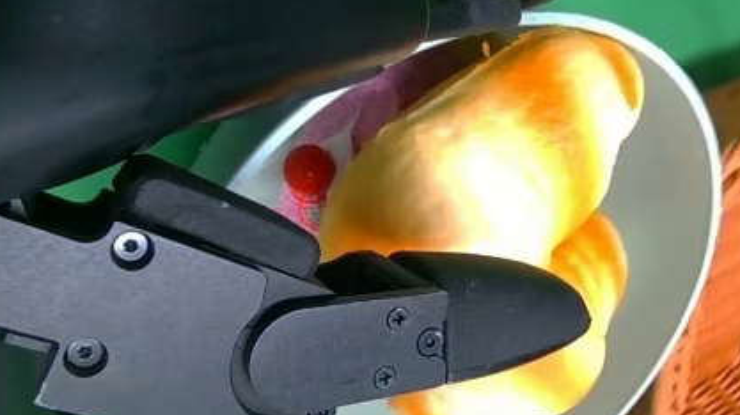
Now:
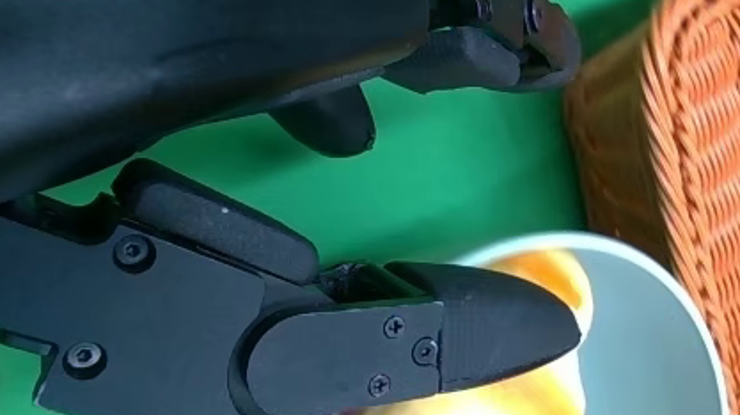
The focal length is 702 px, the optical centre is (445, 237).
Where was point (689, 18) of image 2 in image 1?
[739, 168]
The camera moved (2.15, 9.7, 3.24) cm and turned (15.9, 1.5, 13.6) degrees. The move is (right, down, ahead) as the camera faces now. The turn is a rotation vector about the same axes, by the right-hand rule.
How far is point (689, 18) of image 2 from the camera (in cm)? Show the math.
Same point in image 1: (739, 168)
Lens distortion: small
Without the rotation = (739, 168) rotated by (-15.9, -1.5, -13.6) degrees = (716, 297)
Disparity in y = 297 - 18 = 279 px
Pixels from centre = 297 - 237 = 60 px
Depth = (focal length × move down - pixels from centre × move ahead) / disparity = (702 × 9.7 - 60 × 3.24) / 279 = (6809.4 - 194.4) / 279 = 6615 / 279 = 23.7 cm
